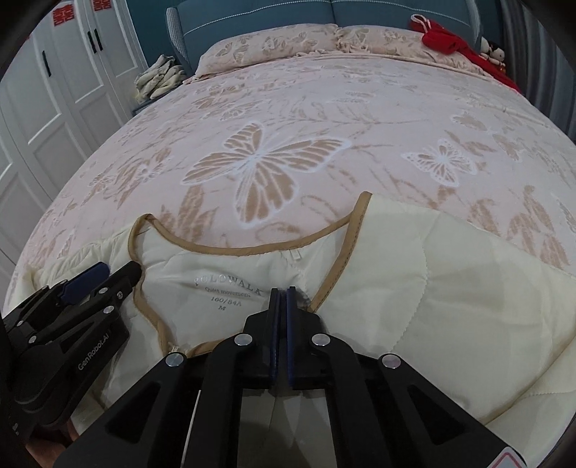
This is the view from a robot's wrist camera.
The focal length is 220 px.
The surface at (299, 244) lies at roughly 12.4 cm from the camera.
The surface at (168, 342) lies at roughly 10.0 cm from the camera.
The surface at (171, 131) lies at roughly 31.3 cm from the camera.
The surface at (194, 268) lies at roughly 12.7 cm from the camera.
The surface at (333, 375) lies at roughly 5.6 cm from the camera.
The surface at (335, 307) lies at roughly 9.7 cm from the camera.
